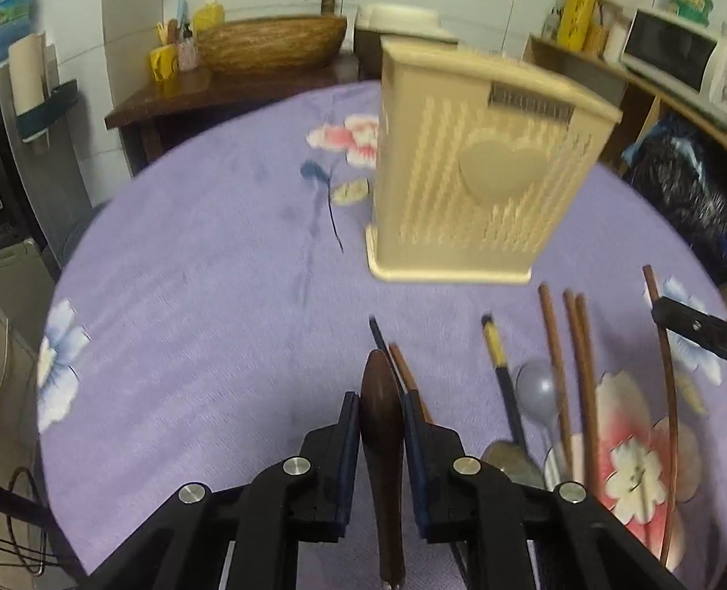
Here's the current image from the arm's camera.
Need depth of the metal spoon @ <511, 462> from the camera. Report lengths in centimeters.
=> 15.6
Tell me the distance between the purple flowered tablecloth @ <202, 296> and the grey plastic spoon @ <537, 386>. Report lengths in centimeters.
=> 22.6
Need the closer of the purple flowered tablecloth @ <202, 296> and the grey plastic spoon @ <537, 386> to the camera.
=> grey plastic spoon
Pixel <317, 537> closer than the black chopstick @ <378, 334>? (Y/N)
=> Y
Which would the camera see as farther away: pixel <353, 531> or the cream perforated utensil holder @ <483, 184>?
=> cream perforated utensil holder @ <483, 184>
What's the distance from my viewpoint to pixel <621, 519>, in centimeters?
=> 13.3
